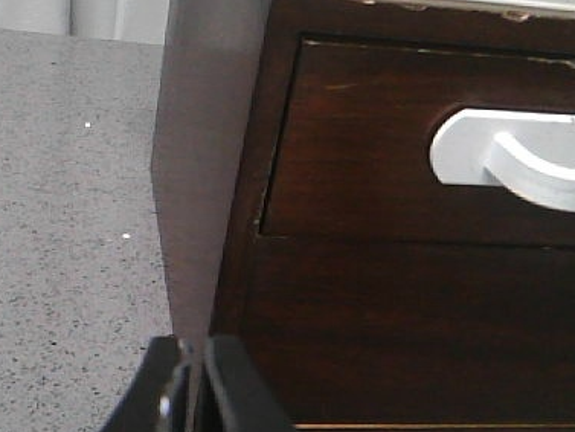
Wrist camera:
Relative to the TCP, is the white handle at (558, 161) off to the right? Yes
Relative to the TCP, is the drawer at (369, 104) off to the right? Yes
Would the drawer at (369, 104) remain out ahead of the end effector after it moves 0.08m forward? Yes
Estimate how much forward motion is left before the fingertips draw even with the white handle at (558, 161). Approximately 6in
